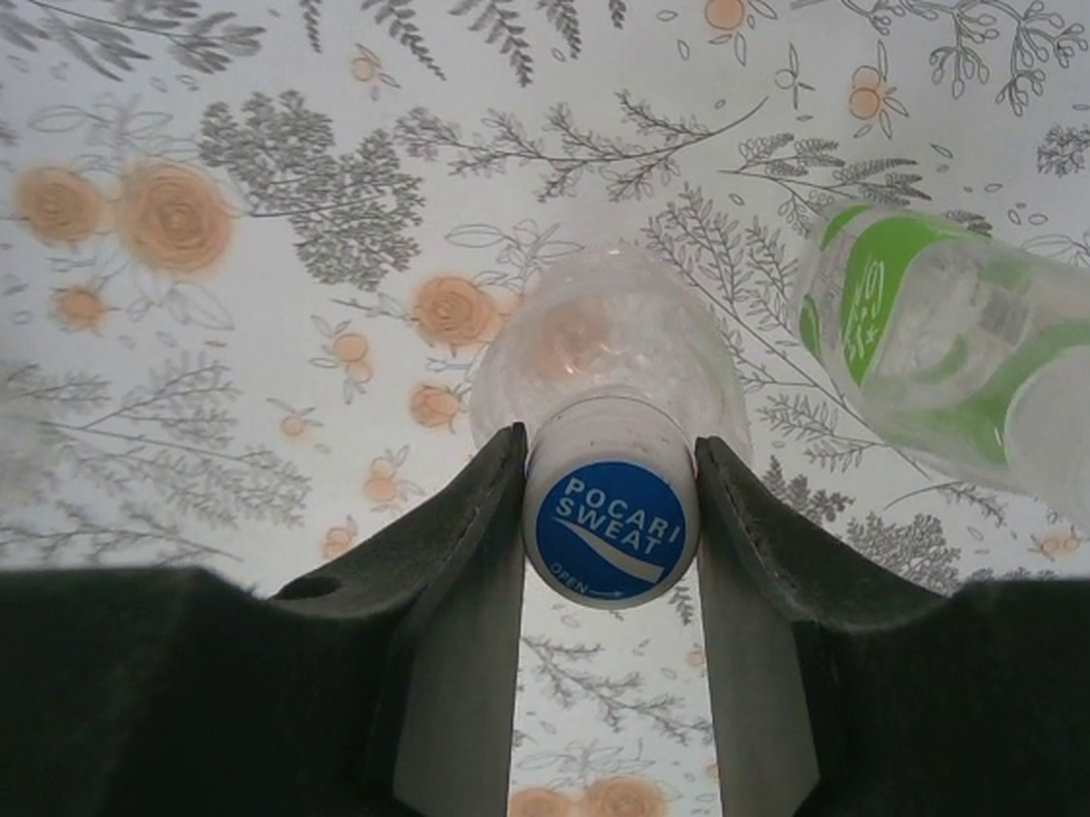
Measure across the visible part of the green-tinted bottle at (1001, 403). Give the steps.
Actual size ≈ 5.2 cm
Endpoints: (971, 481), (1058, 264)
Size in pixels = √((1058 − 971)² + (481 − 264)²) = 234 px
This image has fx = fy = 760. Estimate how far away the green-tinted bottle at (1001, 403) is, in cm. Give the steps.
Distance from the camera = focal length × actual size / size in pixels = 760 × 5.2 / 234 = 16.9 cm
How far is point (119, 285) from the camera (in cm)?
28.5
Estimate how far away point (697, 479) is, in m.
0.134
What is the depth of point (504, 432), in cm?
14.1
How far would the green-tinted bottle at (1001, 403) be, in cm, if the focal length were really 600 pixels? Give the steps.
Distance from the camera = focal length × actual size / size in pixels = 600 × 5.2 / 234 = 13.3 cm
